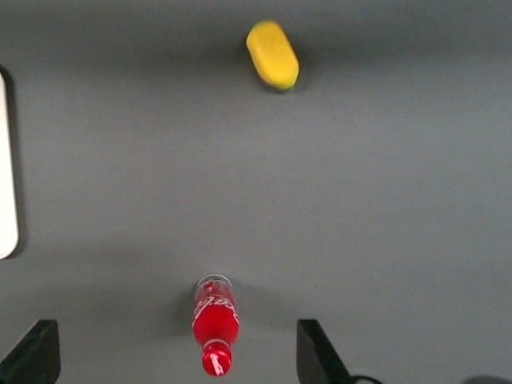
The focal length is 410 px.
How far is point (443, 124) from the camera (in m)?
0.526
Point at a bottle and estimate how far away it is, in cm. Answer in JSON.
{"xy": [216, 324], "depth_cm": 42.1}
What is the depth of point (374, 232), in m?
0.543
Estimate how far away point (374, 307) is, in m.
0.554
